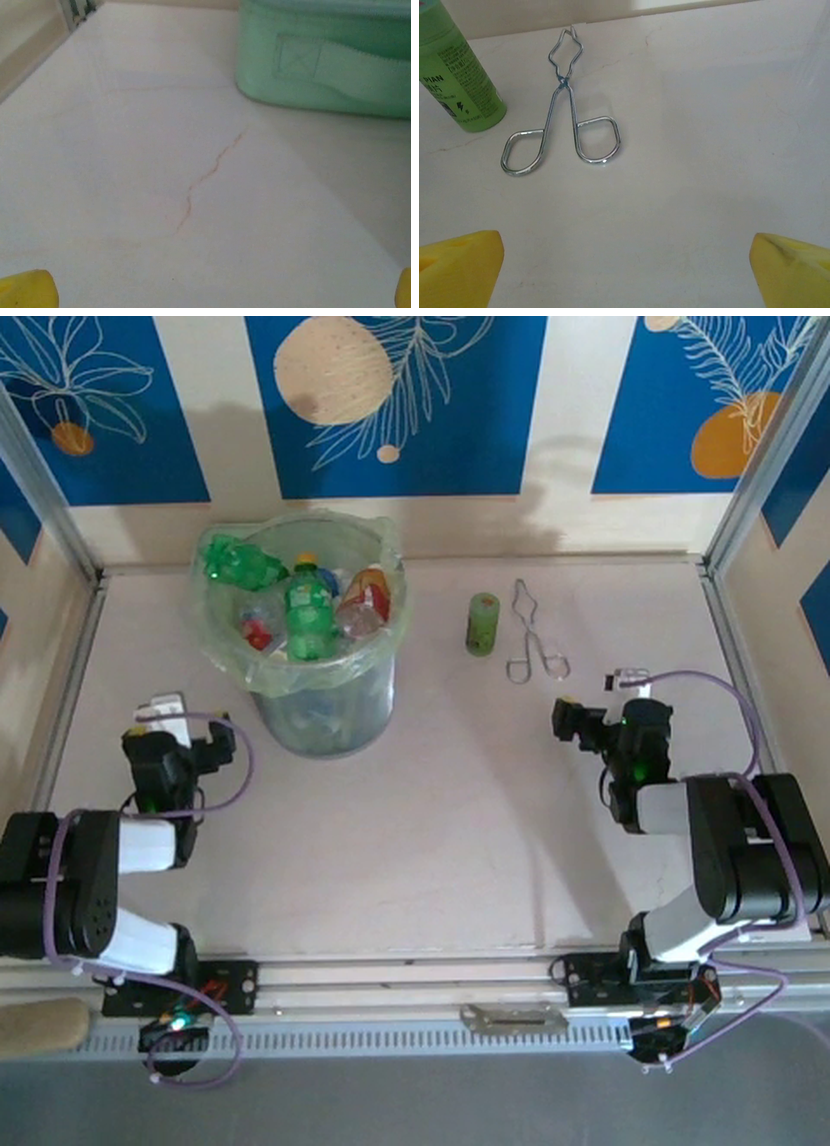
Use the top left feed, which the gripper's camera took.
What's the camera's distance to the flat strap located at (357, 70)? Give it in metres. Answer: 0.225 metres
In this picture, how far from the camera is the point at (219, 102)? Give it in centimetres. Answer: 28.3 centimetres
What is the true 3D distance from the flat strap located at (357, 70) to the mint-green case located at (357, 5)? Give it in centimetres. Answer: 4.1 centimetres
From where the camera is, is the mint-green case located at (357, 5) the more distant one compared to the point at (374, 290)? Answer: Yes
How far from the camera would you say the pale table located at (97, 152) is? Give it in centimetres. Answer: 24.6 centimetres
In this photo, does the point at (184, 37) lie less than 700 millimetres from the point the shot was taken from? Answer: Yes
